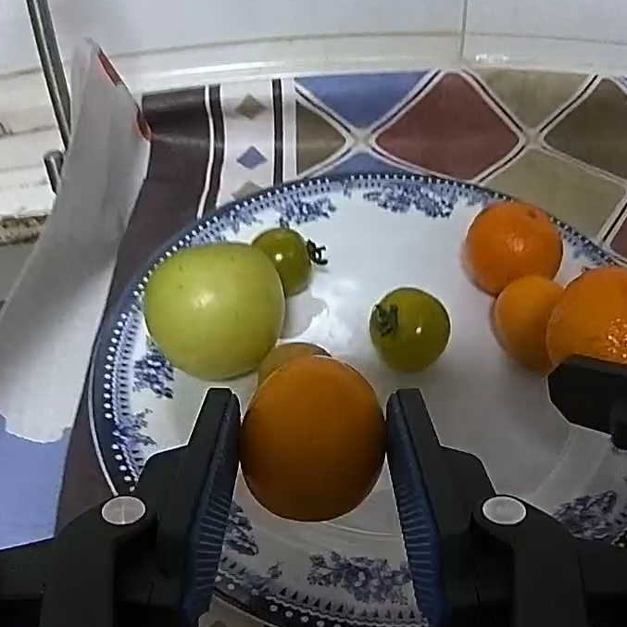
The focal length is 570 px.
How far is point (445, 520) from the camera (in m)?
0.076
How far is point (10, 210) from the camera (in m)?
0.314
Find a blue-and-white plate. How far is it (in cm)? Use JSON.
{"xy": [336, 581], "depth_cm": 13.9}
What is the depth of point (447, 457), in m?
0.093
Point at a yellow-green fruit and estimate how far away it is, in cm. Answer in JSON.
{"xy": [213, 301], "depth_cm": 18.1}
